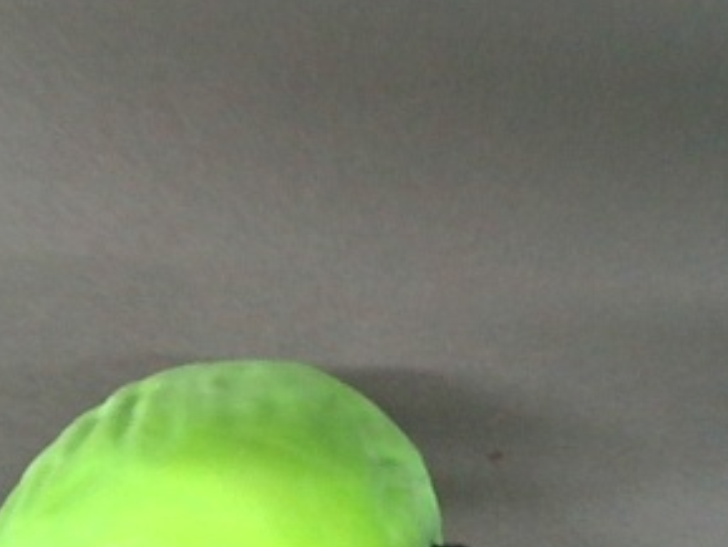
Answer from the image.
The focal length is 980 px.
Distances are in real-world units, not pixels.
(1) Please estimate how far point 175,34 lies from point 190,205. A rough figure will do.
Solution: It's about 3 cm.
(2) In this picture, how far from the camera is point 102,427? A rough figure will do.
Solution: 13 cm from the camera.
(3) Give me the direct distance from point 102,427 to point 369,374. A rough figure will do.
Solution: Roughly 7 cm.
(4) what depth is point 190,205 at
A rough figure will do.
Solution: Roughly 18 cm from the viewpoint.
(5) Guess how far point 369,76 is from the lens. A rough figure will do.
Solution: 18 cm from the camera.
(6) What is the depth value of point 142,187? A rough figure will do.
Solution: Roughly 18 cm from the viewpoint.
